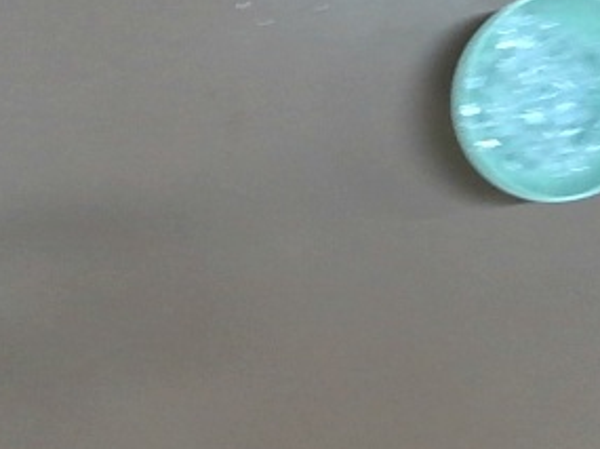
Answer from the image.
(1) Less than 1000 mm from the camera: is that where point 310,161 is?
Solution: yes
(2) does point 468,38 sit further than 1400 mm away from the lens
Solution: no
(3) Let me know the depth of point 123,306. In millimeters, please.
Solution: I'd estimate 581 mm.
(4) How far off is point 91,26 from whoever took this picture? In millimeters, please.
Solution: About 544 mm from the camera.
(5) What is the distance between the camera and point 110,376? In millimeters, please.
Solution: The camera is 589 mm from point 110,376.
(6) Between point 110,376 and point 302,85, how far is it? In millimeters, please.
Solution: I get 251 mm.
